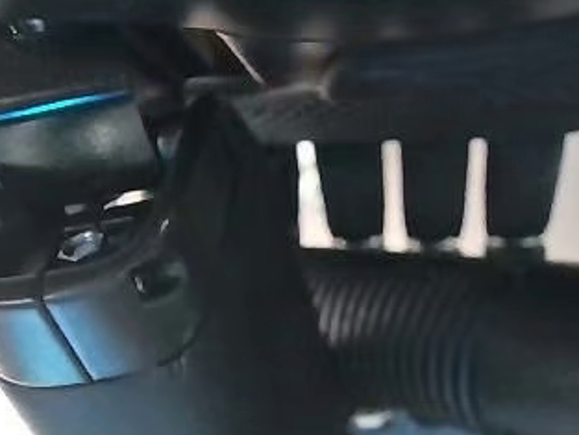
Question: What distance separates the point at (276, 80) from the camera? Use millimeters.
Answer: 73 mm

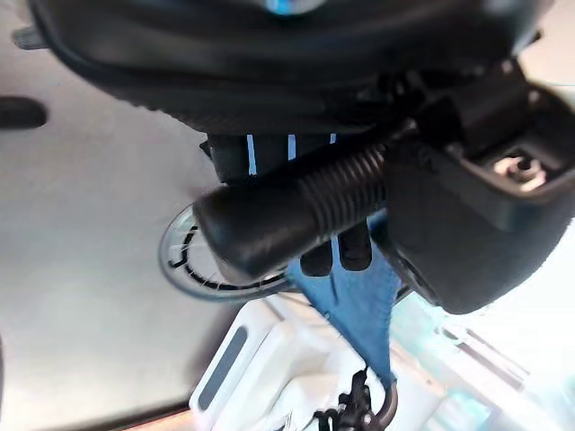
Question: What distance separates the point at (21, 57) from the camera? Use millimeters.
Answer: 511 mm

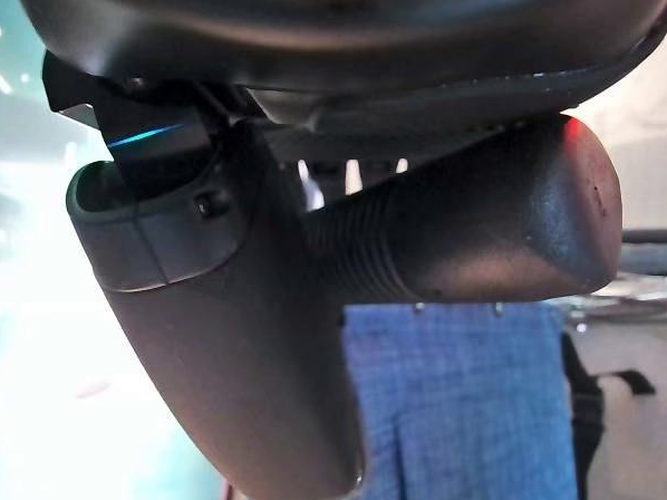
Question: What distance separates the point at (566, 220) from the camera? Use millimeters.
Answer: 61 mm

